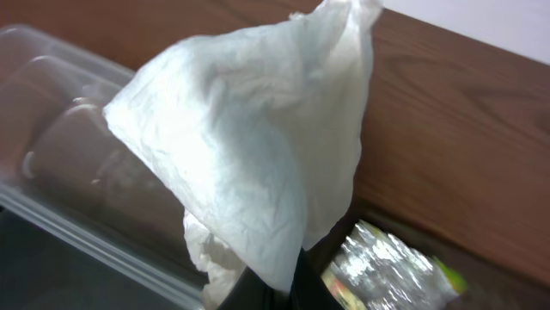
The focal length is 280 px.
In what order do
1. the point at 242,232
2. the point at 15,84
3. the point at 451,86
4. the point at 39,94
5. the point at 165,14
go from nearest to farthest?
the point at 242,232, the point at 15,84, the point at 39,94, the point at 451,86, the point at 165,14

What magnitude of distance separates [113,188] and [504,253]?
0.418 metres

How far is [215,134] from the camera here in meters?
0.082

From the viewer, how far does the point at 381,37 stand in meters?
0.402

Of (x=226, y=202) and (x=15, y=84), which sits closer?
(x=226, y=202)

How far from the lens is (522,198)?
314 millimetres

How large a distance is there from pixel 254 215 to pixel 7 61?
1.117 ft

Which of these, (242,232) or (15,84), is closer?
(242,232)

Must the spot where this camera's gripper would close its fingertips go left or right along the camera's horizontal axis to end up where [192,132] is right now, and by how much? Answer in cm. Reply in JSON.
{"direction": "left", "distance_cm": 2.4}

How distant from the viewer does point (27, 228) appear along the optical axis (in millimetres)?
276

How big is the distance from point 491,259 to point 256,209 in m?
0.319

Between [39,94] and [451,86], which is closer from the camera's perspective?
[39,94]

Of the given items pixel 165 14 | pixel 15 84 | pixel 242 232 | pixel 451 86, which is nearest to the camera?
pixel 242 232

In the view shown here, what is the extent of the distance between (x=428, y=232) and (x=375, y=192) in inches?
2.63

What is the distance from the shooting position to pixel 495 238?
0.295 meters

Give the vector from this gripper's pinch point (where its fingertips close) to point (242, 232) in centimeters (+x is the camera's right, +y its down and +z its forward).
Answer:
(-0.9, -1.2, -1.5)

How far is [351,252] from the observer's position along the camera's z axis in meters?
0.260

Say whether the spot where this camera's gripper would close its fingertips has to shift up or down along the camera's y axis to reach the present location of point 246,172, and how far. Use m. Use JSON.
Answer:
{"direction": "up", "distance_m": 0.029}

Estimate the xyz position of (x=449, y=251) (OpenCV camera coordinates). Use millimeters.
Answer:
(174, 97, 280)

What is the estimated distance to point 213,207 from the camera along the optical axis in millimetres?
82

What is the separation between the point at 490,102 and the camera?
14.36 inches

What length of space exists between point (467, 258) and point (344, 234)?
0.411 feet

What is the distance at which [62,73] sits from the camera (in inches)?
11.89

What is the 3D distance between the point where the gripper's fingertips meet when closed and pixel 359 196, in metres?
0.230

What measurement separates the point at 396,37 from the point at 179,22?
1.033 feet

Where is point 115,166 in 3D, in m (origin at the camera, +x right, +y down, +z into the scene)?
(-0.179, 0.012, 0.307)

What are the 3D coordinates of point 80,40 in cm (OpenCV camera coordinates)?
(-26.8, -15.6, 37.6)
